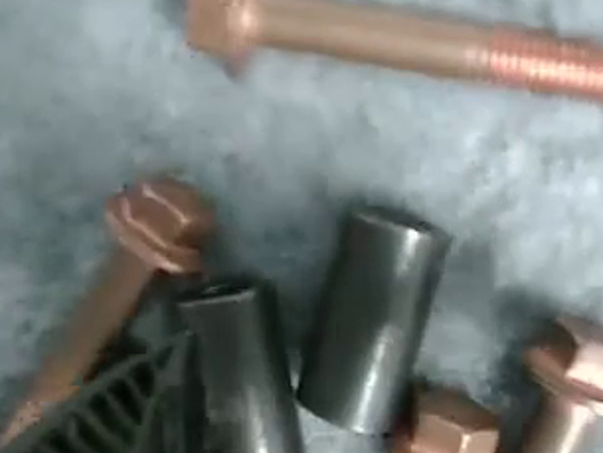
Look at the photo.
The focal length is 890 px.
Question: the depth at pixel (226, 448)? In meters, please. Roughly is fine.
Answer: 0.15 m from the camera.

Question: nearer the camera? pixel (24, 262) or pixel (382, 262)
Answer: pixel (382, 262)

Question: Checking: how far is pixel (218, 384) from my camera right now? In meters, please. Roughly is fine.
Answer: 0.15 m from the camera.

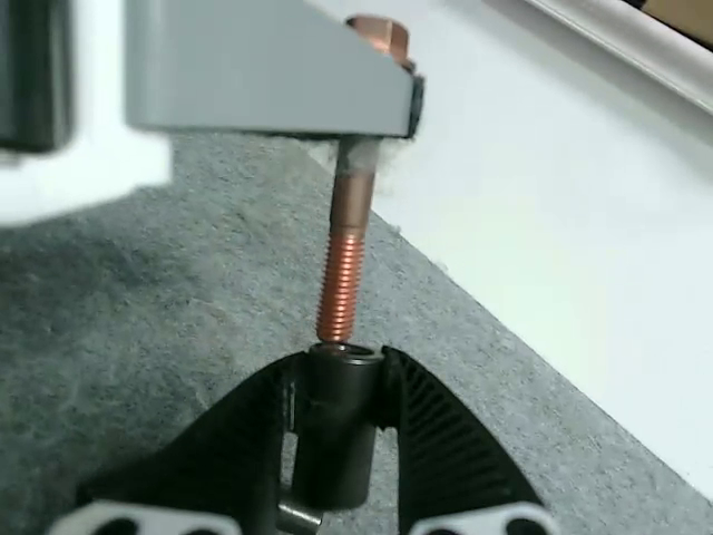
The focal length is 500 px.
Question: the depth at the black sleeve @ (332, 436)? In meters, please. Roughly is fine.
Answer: 0.11 m from the camera.

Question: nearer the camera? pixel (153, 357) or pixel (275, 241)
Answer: pixel (153, 357)

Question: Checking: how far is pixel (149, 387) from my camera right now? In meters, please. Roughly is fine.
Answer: 0.24 m from the camera.

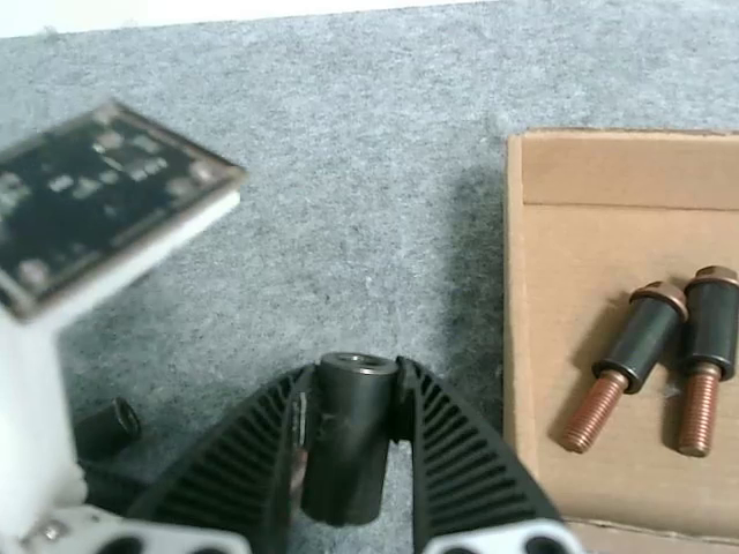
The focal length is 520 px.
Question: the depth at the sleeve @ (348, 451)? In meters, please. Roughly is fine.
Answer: 0.12 m from the camera.

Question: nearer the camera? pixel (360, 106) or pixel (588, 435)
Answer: pixel (588, 435)

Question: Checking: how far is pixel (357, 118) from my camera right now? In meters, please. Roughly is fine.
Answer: 0.30 m from the camera.

